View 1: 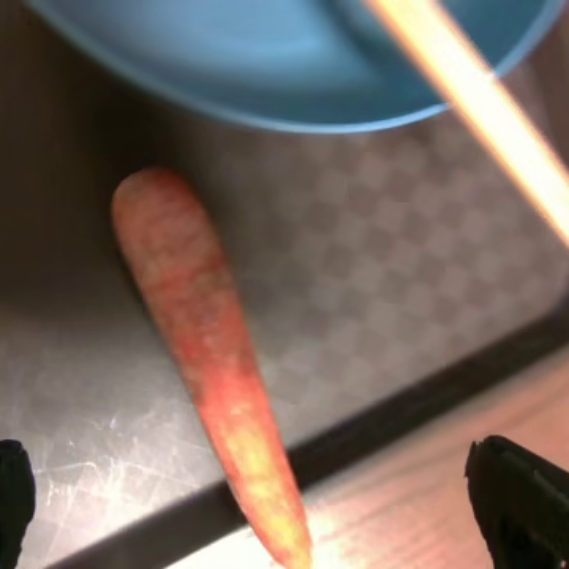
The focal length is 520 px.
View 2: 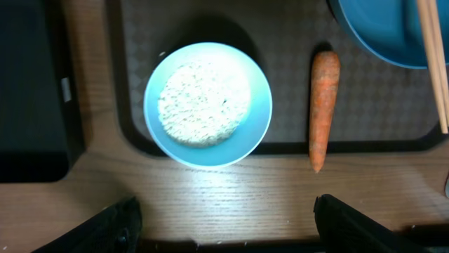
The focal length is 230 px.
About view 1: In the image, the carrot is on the left.
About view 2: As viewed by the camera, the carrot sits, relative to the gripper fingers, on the right.
